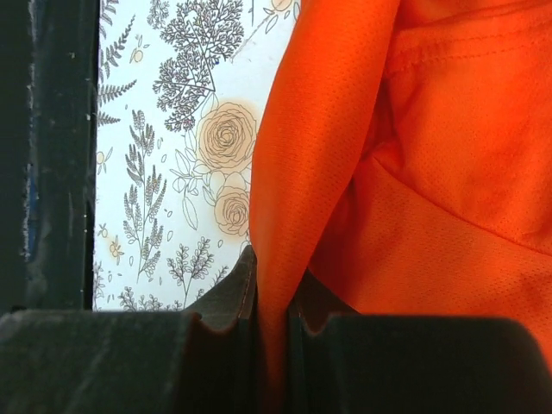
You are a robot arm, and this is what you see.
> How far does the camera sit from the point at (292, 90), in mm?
89 mm.
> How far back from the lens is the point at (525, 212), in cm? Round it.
12 cm.
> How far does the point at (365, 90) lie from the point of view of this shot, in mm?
90 mm.
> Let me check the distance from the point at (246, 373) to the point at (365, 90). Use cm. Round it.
7 cm.
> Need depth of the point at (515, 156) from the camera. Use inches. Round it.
5 in.
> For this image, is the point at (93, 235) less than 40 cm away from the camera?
Yes.
